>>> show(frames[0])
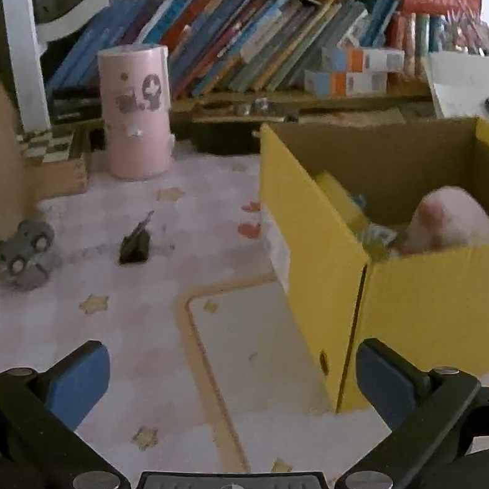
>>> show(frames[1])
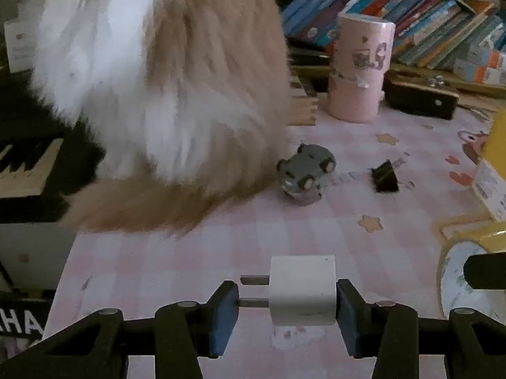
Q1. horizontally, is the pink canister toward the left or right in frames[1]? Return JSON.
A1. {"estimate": "right"}

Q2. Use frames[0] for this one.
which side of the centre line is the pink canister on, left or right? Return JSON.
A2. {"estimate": "left"}

